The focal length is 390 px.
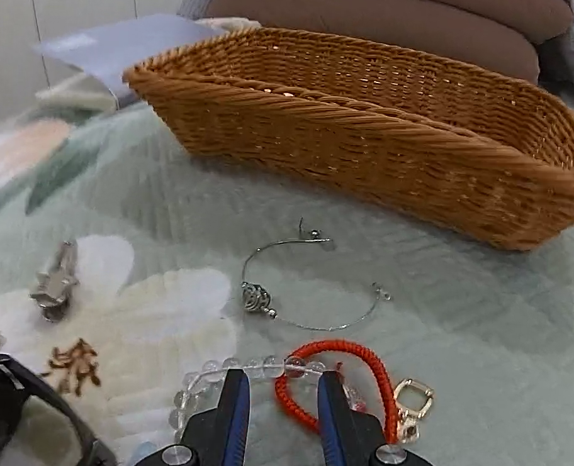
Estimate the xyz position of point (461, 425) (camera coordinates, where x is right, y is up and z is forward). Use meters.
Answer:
(0.062, -0.066, 0.113)

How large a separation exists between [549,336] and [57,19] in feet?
4.44

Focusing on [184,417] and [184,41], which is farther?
[184,41]

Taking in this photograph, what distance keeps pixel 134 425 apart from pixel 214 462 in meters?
0.06

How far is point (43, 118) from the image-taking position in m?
0.35

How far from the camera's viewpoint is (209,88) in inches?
7.07

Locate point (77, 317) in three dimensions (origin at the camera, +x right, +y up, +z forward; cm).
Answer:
(-9.1, -3.4, 14.7)

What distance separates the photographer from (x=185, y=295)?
0.16m

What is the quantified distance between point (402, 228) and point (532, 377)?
0.10m

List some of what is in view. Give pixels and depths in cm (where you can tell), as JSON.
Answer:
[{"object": "wicker basket", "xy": [380, 136], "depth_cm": 16.0}, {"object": "silver hoop", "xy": [311, 293]}, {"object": "red cord bracelet", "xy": [350, 349]}, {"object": "gold clasp", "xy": [415, 406], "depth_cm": 12.1}, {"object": "clear bead bracelet", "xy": [216, 368]}]

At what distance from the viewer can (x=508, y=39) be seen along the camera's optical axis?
1.617ft

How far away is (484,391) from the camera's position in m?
0.12

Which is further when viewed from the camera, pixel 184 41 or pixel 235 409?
pixel 184 41

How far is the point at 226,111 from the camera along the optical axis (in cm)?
19.5

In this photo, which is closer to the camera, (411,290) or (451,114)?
(411,290)

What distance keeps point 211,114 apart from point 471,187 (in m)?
0.14

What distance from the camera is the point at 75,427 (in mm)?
89

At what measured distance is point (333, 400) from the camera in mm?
97
